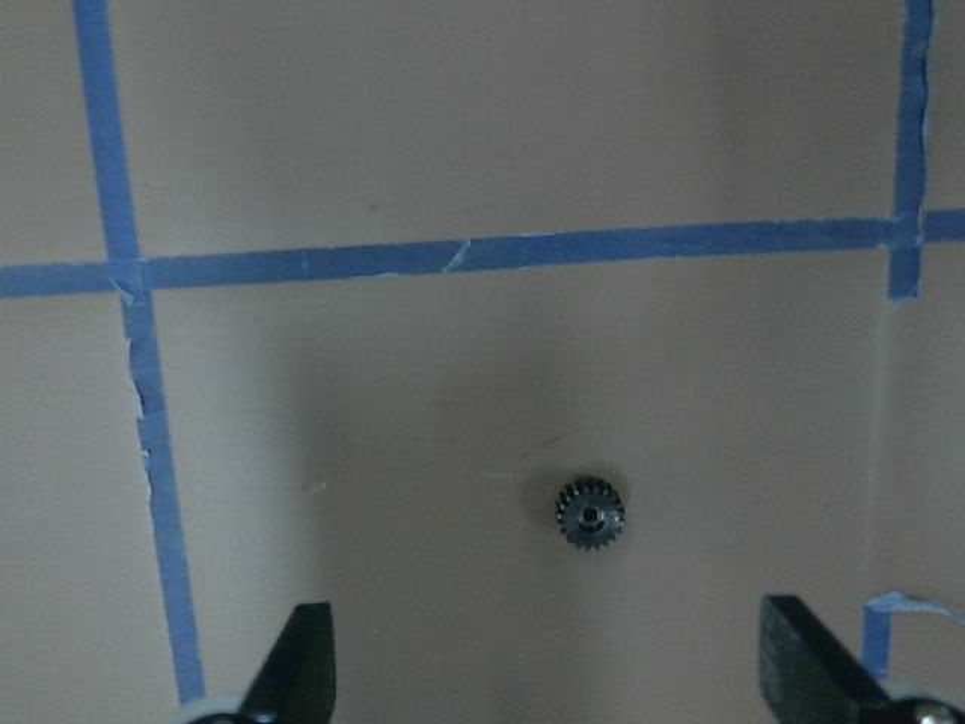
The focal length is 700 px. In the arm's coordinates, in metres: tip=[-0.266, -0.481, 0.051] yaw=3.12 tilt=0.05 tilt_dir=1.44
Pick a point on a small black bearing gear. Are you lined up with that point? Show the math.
Small black bearing gear: pixel (591, 512)
Where the gripper would land: (526, 499)
Error right in the image ≈ 0.021 m
Error up in the image ≈ -0.003 m
Image right, in the arm's axes = (cos(yaw), sin(yaw)) = (cos(3.12), sin(3.12)) = (-1.000, 0.022)
Image up, in the arm's axes = (-sin(yaw), cos(yaw)) = (-0.022, -1.000)
Move = error right · image right + error up · image up = 0.021 · (-1.000, 0.022) + (-0.003) · (-0.022, -1.000) = (-0.021, 0.003) m
Target = tip + move = (-0.266, -0.481) + (-0.021, 0.003) = (-0.287, -0.478) m
Length of the move = √((-0.021)² + 0.003²) = 0.021 m
Lined up (within 0.02 m)? 0.021 ≥ 0.02, so no
